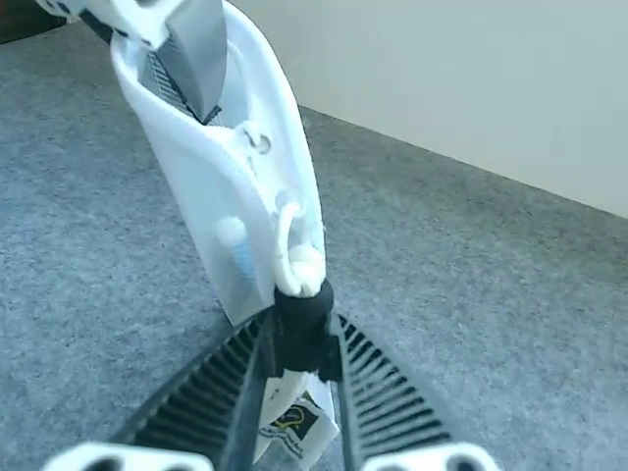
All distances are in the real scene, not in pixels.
Query: Please compute the straight-line distance between the point at (139, 375) and the point at (157, 379).
Result: 0.4 inches.
Query: If you measured from the camera, would the point at (590, 337) or the point at (109, 389) be closer?
Result: The point at (109, 389).
Query: What's the camera's distance to the point at (492, 49)?
Result: 17.3 inches.
Query: Does the point at (139, 375) sit beyond the 8 inches mark from the camera?
Result: Yes.
Query: What is the direct line distance between the point at (590, 337) and the point at (486, 204)?
Result: 6.2 inches.
Query: Estimate, in the real 3D scene, the distance from the point at (388, 369) to the point at (109, 389).
Result: 8.8 inches.
Query: Does the camera see the point at (486, 204) from a shorter distance than the point at (157, 379)?
Result: No.
Query: What's the z-distance of the point at (388, 369) from the camera?
Result: 3.8 inches.
